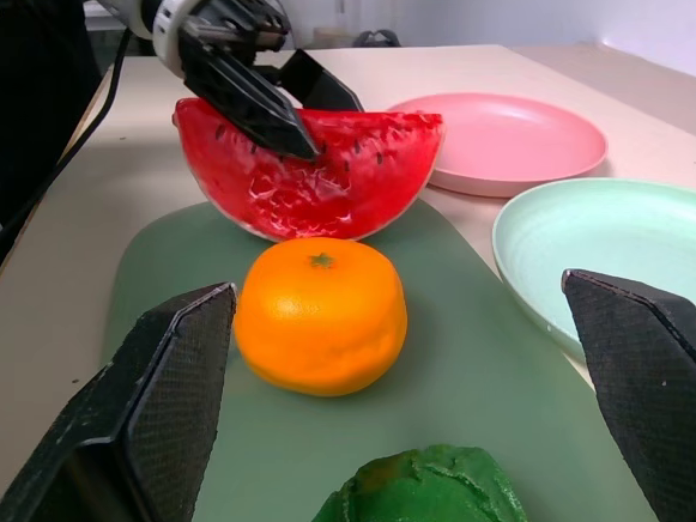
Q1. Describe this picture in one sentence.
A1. Black gripper fingers are near toy-like produce on a green mat, while another robot gripper reaches in from behind and two round plates sit to the right.

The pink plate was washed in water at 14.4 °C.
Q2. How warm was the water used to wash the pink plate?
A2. The water was at 14.4 °C.

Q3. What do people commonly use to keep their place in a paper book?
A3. A bookmark

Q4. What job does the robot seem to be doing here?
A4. Picking up pieces of produce

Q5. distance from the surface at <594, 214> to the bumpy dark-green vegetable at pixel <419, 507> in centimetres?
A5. 26.8 cm.

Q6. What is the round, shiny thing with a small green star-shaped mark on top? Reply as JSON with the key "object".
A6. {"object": "orange"}

